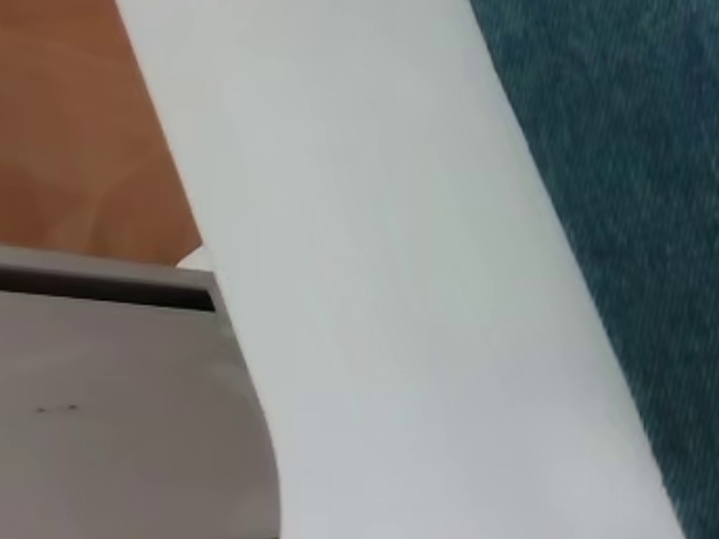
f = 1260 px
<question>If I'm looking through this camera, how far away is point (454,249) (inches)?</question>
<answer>about 9.2 in</answer>
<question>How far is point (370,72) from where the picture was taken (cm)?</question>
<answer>about 24.8 cm</answer>
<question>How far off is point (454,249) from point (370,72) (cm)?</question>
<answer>about 4.1 cm</answer>
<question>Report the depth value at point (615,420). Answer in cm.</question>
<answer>about 21.3 cm</answer>
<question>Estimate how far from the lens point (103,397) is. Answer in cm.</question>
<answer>about 58.4 cm</answer>
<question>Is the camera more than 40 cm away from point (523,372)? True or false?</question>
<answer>false</answer>
